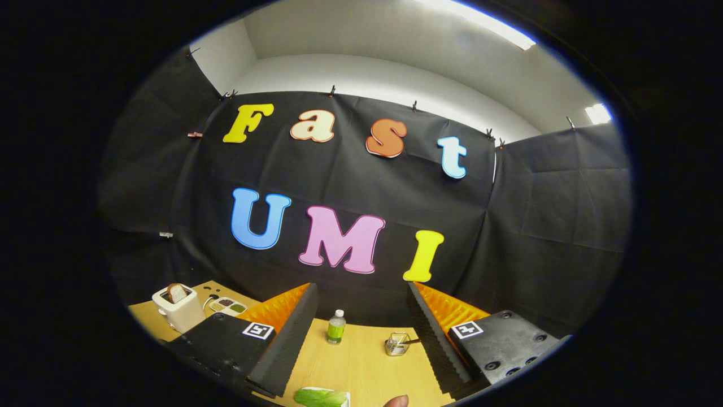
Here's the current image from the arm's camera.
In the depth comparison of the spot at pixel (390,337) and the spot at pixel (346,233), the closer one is the spot at pixel (390,337).
